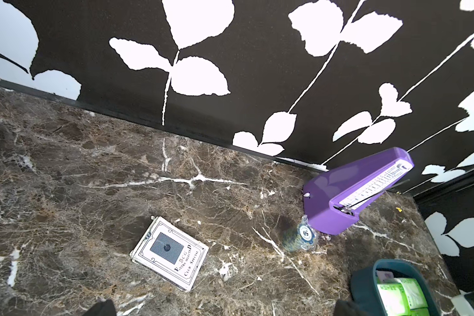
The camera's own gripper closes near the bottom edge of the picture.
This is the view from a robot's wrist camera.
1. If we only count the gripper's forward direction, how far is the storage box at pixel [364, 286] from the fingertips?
22.4 cm
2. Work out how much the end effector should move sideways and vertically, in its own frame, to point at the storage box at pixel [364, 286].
25.4 cm to the right, 24.9 cm down
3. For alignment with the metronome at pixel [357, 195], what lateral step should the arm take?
24.7 cm to the right
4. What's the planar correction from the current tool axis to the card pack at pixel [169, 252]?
8.5 cm to the left, 12.7 cm down
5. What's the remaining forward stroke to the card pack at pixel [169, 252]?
17.6 cm
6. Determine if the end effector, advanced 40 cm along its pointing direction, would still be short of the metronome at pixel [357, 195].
no
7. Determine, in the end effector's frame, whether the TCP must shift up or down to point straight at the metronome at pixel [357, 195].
down
